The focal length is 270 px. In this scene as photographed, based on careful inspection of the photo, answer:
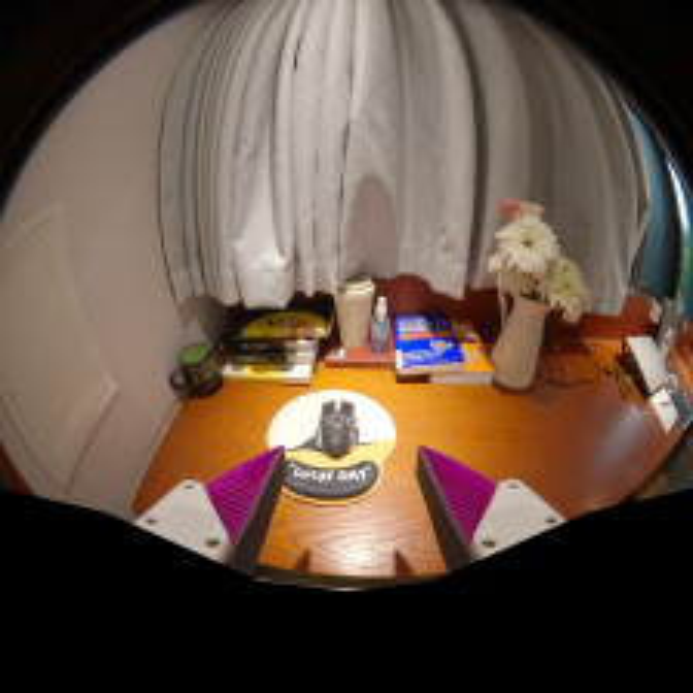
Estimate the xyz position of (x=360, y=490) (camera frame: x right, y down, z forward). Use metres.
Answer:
(0.020, 0.216, 0.365)

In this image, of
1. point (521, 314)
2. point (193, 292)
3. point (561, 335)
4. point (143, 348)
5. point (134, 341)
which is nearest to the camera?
point (134, 341)

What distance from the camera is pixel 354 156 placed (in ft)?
1.23

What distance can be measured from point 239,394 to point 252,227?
0.35m

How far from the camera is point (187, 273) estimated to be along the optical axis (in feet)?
1.67

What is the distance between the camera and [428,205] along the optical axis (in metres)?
0.52

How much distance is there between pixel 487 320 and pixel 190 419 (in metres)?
0.80

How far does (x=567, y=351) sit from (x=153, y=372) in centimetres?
110.2

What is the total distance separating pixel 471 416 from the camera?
486 millimetres

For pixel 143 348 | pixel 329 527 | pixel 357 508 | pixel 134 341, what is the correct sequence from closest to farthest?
pixel 329 527, pixel 357 508, pixel 134 341, pixel 143 348

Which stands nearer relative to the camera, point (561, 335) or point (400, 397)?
point (400, 397)

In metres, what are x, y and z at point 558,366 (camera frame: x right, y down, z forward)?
(0.589, 0.058, 0.580)

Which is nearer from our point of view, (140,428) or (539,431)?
(140,428)

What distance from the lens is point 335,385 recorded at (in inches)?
22.88

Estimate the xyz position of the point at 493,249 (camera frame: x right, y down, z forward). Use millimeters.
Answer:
(307, -203, 482)

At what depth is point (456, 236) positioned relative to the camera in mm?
440

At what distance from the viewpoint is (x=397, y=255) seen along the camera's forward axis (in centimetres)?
58.9

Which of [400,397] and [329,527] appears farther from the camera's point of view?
[400,397]

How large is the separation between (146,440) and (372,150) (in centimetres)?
69.3

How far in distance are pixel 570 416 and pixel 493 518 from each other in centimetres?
59.5

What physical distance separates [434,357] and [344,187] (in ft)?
1.25

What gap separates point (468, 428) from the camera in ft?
1.51

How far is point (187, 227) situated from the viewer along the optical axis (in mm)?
458
